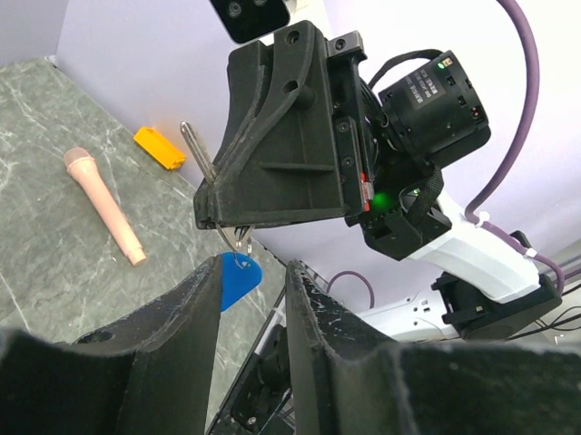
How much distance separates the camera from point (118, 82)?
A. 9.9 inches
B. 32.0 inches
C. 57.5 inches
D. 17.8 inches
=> B
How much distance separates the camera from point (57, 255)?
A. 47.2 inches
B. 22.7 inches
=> B
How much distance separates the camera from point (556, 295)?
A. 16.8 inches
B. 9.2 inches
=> A
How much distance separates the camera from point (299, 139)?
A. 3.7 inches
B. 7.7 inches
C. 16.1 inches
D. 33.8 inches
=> B
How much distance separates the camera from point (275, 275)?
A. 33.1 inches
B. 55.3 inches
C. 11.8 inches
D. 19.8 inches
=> A
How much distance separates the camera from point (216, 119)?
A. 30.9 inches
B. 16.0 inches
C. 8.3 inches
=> A
